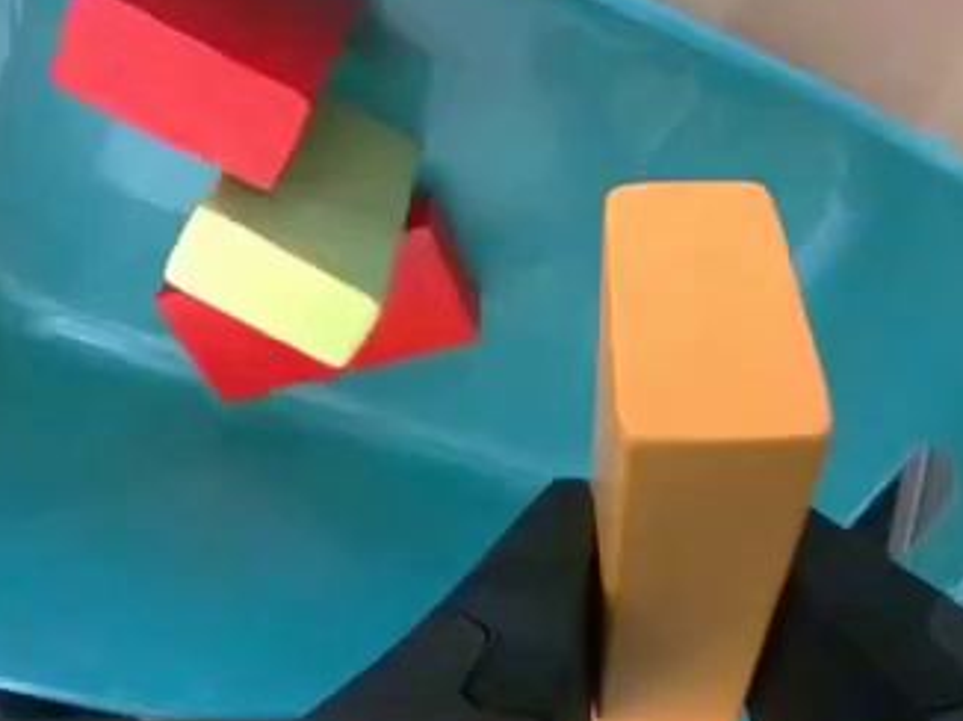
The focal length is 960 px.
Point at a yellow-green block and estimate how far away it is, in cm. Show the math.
Location: (288, 252)
Opposite edges: (225, 179), (392, 262)
Size in the image = √((392 - 225)² + (262 - 179)²) = 186 px
Real size ≈ 3.0 cm
Depth = focal length · real size / size in the image = 960 · 3.0 / 186 = 15.5 cm
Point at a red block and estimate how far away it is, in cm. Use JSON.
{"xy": [208, 25], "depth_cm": 13.8}
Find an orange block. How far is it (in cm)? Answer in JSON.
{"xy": [713, 391], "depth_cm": 6.4}
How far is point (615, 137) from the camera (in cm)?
19.4
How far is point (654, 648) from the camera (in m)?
0.080
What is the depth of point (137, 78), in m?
0.137
